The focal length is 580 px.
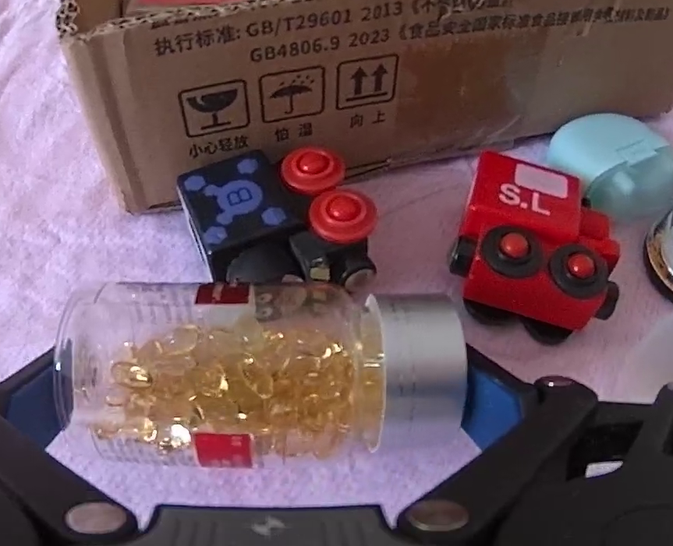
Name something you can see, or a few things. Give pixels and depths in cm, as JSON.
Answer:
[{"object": "red toy train", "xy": [531, 254], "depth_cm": 15.9}, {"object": "teal case", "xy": [618, 161], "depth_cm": 19.2}, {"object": "black toy train", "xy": [274, 216], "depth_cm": 16.2}, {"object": "cardboard box", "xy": [391, 60], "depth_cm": 17.0}]

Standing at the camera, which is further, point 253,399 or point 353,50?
point 353,50

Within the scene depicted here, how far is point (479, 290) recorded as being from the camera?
16.8cm

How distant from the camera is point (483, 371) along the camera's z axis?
0.123 metres

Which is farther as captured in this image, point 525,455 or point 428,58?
point 428,58

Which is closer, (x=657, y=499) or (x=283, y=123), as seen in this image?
(x=657, y=499)

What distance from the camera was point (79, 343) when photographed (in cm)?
11.3

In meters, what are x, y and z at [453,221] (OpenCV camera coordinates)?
(0.041, -0.018, 0.202)

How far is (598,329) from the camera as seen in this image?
178 millimetres

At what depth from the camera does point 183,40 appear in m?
0.142

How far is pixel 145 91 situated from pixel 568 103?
15.9 centimetres

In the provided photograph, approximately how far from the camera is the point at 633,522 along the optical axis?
60mm

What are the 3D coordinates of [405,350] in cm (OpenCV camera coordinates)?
(1.5, 1.7, 12.2)

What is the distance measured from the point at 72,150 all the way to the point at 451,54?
0.494 feet

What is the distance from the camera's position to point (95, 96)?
0.486 ft

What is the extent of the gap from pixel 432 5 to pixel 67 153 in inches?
5.97

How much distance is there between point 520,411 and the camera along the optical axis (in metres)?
0.103
